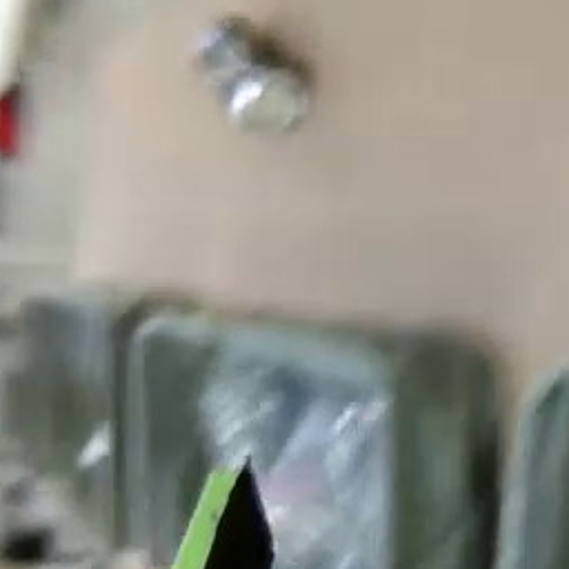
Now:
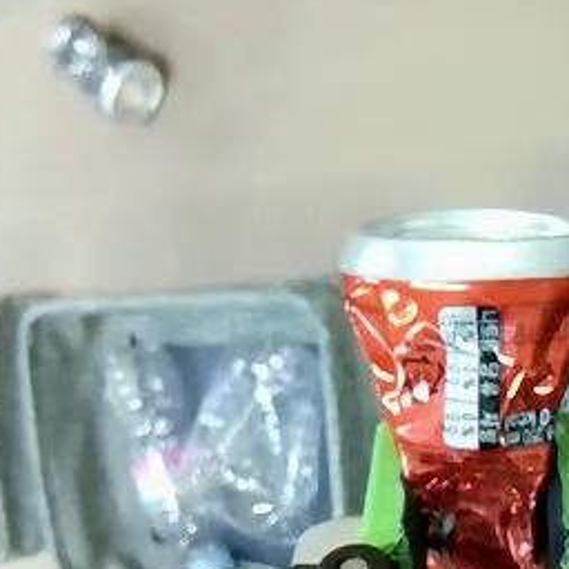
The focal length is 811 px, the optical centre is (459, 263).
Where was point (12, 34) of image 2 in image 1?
[175, 31]
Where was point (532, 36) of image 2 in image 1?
out of view
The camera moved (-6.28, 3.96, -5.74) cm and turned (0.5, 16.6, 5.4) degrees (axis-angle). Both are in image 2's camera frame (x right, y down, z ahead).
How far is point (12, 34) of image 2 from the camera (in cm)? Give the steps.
Match in image 1: (175, 31)
Lens distortion: too large to triangulate
Depth ≈ 69.4 cm
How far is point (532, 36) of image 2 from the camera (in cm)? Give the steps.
Match in image 1: out of view, so can't triangulate
Depth ≈ 43.0 cm
